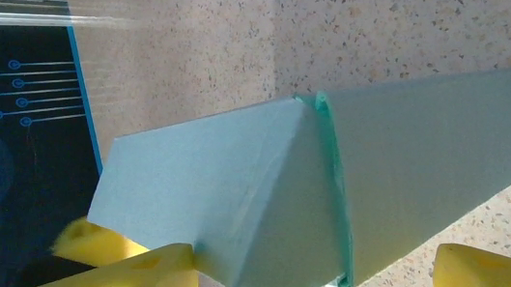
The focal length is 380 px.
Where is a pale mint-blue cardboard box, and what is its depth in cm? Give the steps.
Position in the image: (299, 193)
Opposite edges: (298, 96), (323, 284)
Size in the image = √((323 - 298)² + (284 - 96)²) = 190 px
Actual size ≈ 4.0 cm
Depth = focal length × actual size / size in the image = 380 × 4.0 / 190 = 8.0 cm
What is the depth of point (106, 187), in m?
0.17
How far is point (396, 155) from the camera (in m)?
0.09
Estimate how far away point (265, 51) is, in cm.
25.7
